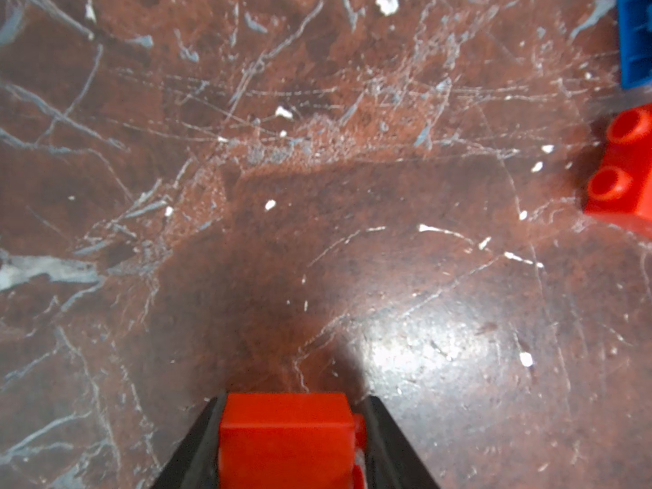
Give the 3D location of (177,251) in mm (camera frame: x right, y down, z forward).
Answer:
(-46, 2, 89)

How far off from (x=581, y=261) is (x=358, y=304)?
0.247ft

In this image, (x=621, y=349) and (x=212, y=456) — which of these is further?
(x=621, y=349)

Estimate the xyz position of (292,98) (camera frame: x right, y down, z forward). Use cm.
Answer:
(-1.0, -4.1, 9.0)

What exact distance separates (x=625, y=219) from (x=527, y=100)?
0.143ft

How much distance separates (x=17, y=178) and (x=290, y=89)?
84 mm

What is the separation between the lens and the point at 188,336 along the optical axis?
0.302 ft

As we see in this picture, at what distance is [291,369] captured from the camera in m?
0.098

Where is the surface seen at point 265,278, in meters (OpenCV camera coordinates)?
(-0.020, 0.010, 0.094)

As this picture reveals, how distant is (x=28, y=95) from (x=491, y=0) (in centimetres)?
13.9

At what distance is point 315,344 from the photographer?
0.098 meters

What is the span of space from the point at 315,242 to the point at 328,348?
0.033 meters

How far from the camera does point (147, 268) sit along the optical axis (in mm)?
88

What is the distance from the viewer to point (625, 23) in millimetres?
100

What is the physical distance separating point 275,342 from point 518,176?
0.301ft

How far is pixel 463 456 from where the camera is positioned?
0.110 metres

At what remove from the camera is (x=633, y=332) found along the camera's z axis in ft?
0.375

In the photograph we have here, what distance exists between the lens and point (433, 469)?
0.358ft

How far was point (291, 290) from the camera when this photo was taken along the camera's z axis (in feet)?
0.313

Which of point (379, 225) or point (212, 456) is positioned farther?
point (379, 225)

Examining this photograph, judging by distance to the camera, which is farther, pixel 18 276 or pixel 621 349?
pixel 621 349
